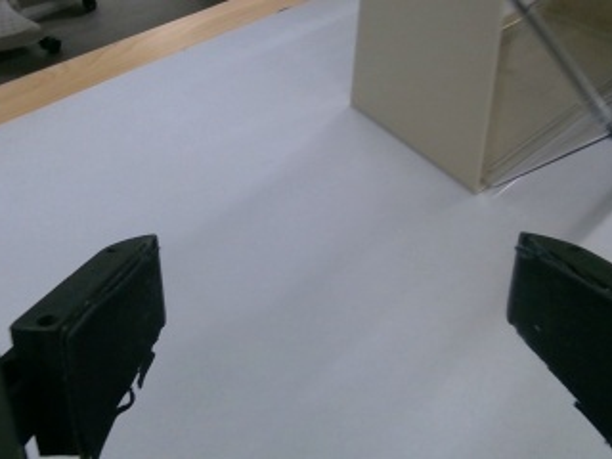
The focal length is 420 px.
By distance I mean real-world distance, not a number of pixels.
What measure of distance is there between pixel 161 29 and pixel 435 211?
358 millimetres

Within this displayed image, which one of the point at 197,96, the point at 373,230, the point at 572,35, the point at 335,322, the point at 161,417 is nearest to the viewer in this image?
the point at 161,417

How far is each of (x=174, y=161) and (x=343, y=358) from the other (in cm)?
18.5

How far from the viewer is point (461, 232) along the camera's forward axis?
26.3cm

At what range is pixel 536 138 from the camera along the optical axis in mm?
312

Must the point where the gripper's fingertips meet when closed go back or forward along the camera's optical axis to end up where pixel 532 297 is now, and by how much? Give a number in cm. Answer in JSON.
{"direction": "back", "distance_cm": 2.6}

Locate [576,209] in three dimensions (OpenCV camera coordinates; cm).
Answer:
(17.6, -1.3, 27.4)

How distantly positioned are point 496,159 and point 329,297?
0.161 m

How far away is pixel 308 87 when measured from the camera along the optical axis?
13.94 inches

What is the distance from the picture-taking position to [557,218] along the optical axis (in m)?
0.270

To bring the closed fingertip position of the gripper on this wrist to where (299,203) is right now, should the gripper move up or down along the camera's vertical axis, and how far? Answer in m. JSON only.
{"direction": "up", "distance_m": 0.025}

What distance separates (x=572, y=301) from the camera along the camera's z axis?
7.7 centimetres

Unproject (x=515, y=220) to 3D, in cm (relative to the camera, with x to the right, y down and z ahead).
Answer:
(13.4, -0.5, 26.9)

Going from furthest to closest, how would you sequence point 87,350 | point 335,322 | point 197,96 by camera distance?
point 197,96
point 335,322
point 87,350

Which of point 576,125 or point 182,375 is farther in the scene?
point 576,125

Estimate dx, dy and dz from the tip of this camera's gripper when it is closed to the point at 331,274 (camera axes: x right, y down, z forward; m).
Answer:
(0.009, 0.019, 0.131)

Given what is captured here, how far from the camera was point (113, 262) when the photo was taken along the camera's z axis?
7.8cm

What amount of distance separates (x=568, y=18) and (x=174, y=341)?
467 mm

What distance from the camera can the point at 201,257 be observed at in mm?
251

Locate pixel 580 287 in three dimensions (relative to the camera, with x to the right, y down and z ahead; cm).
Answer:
(4.9, 1.0, 7.5)

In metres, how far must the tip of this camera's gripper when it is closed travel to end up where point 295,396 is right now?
0.117

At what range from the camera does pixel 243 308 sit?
0.231 meters

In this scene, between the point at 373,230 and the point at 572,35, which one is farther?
the point at 572,35

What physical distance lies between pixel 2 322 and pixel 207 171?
6.03 inches

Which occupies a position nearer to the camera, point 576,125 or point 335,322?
point 335,322

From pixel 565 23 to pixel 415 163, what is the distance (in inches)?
10.07

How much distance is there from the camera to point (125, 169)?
29.6cm
